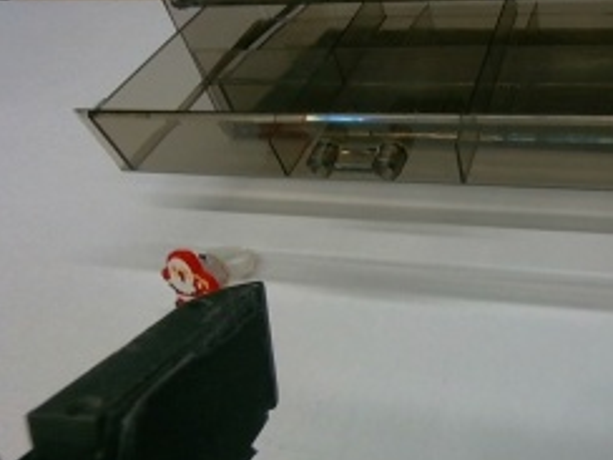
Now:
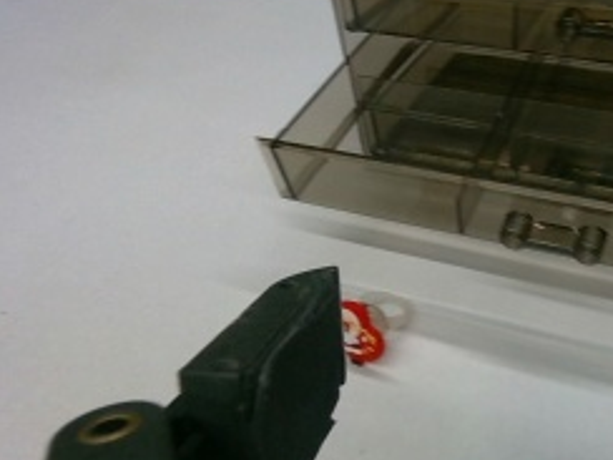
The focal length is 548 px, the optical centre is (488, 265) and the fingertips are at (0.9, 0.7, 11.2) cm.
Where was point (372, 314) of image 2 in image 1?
[206, 262]
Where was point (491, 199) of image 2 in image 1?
[310, 142]
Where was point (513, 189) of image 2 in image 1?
[311, 118]
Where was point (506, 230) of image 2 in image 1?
[310, 158]
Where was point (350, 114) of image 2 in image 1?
[196, 89]
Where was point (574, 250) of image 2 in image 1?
[372, 166]
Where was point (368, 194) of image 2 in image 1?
[200, 155]
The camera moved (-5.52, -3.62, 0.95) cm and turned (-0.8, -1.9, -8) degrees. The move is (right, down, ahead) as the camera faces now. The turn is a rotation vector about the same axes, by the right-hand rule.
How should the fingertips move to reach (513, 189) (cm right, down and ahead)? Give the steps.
Match in image 1: (311, 118)
Lens distortion: small
With the camera's turn undone = (311, 118) rotated by (0.8, 1.9, 8) degrees = (353, 89)
Shift in x = 353 - 513 = -160 px
Pixels from centre = 353 - 488 = -135 px
Depth = (focal length × move right - pixels from centre × move ahead) / shift = (548 × (-5.52) - (-135) × 0.95) / (-160) = (-3024.96 - (-128.25)) / (-160) = -2896.71 / (-160) = 18.1 cm
Right of the camera = (x - centre x) × depth / focal length = (513 - 488) × 18.1 / 548 = 0.8 cm
Down from the camera = (y - centre y) × depth / focal length = (189 - 265) × 18.1 / 548 = -2.5 cm
From the fingertips = (right, down, depth) - fingertips = (0.8, -2.5, 18.1) - (0.9, 0.7, 11.2) = (-0.1, -3.2, 6.9) cm
Would the fingertips close on that exact spot? no
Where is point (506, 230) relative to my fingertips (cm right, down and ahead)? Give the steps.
Match in image 1: (310, 158)
Lens distortion: small
With the camera's turn undone = (310, 158) rotated by (0.8, 1.9, 8) degrees = (346, 129)
Shift in x = 346 - 506 = -160 px
Pixels from centre = 346 - 488 = -142 px
Depth = (focal length × move right - pixels from centre × move ahead) / shift = (548 × (-5.52) - (-142) × 0.95) / (-160) = (-3024.96 - (-134.9)) / (-160) = -2890.06 / (-160) = 18.1 cm
Right of the camera = (x - centre x) × depth / focal length = (506 - 488) × 18.1 / 548 = 0.6 cm
Down from the camera = (y - centre y) × depth / focal length = (230 - 265) × 18.1 / 548 = -1.2 cm
From the fingertips = (right, down, depth) - fingertips = (0.6, -1.2, 18.1) - (0.9, 0.7, 11.2) = (-0.3, -1.9, 6.9) cm
Would the fingertips close on that exact spot? no
